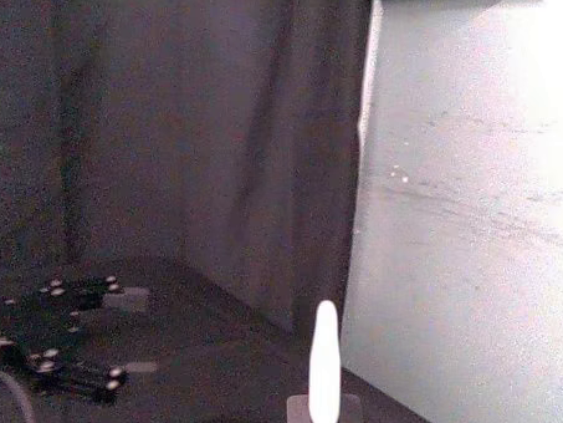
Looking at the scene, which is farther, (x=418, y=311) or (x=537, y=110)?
(x=418, y=311)

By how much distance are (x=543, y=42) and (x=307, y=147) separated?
1.286 ft

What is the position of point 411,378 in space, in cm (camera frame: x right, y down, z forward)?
(22.7, 29.1, 83.6)

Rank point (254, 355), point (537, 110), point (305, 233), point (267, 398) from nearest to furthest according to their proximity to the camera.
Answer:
point (267, 398) → point (254, 355) → point (537, 110) → point (305, 233)

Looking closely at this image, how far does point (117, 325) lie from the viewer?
1.959ft

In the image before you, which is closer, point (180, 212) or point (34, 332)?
point (34, 332)

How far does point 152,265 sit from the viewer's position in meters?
0.816

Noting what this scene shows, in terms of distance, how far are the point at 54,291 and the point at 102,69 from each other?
46.3 centimetres

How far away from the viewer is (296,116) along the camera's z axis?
2.815 ft

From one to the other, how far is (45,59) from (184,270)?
37.4cm

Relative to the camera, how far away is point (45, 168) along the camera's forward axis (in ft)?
2.370

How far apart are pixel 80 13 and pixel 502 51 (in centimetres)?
59.5

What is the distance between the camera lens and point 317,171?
0.877 metres

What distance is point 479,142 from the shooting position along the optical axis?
0.721 metres

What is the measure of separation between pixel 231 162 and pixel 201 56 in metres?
0.179

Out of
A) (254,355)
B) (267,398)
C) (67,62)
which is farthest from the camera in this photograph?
(67,62)

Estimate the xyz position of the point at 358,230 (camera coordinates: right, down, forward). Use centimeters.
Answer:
(14.4, 3.6, 91.4)

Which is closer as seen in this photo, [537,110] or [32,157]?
[537,110]

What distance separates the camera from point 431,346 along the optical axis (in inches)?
31.54

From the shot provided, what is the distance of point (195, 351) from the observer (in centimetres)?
55.0

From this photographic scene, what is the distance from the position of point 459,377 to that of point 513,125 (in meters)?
0.397

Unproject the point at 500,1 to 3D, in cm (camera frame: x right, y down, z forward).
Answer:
(30.6, -29.3, 68.5)

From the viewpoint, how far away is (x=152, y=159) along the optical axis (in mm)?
805
